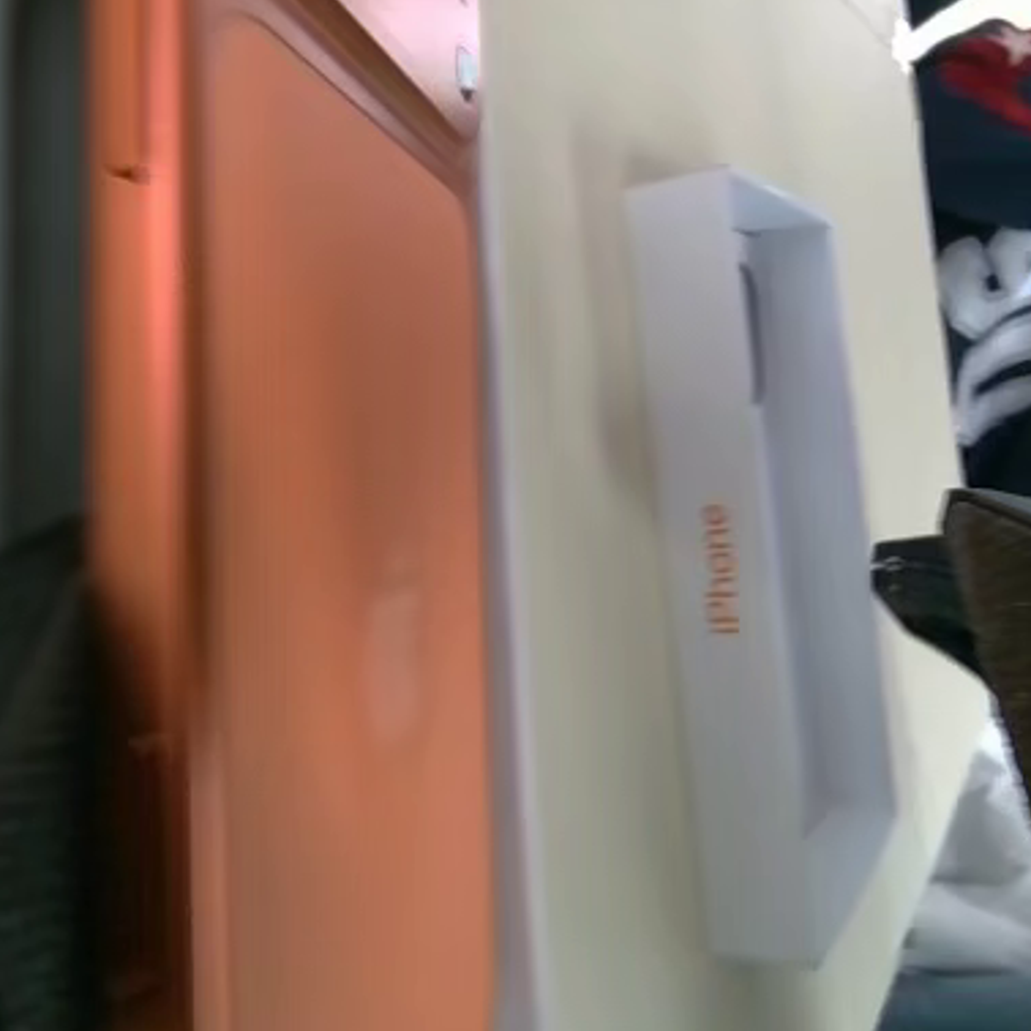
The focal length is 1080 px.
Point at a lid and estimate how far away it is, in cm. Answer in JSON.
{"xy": [765, 593], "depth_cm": 26.5}
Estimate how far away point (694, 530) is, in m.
0.275
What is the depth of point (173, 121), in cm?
8.4
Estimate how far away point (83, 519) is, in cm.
8.0
